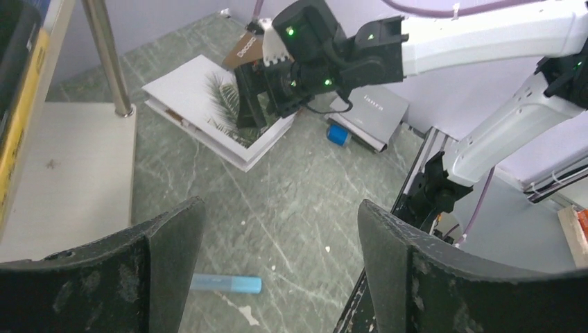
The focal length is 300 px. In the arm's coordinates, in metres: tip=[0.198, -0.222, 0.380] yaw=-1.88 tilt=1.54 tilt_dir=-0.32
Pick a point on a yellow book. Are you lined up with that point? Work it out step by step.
Yellow book: at (21, 110)
Going straight down, the gripper lands at: (230, 328)
Gap right in the image ~ -0.139 m
Gap up in the image ~ 0.042 m
Image right, in the arm's axes = (cos(yaw), sin(yaw)) = (cos(-1.88), sin(-1.88)) = (-0.304, -0.953)
Image up, in the arm's axes = (-sin(yaw), cos(yaw)) = (0.953, -0.304)
Move = gap right * image right + gap up * image up = -0.139 * (-0.304, -0.953) + 0.042 * (0.953, -0.304) = (0.082, 0.120) m
Target = tip + move = (0.198, -0.222) + (0.082, 0.120) = (0.280, -0.102) m
Distance to move = sqrt(0.082**2 + 0.120**2) = 0.145 m
Lined up (within 0.02 m)? 0.145 >= 0.02, so no
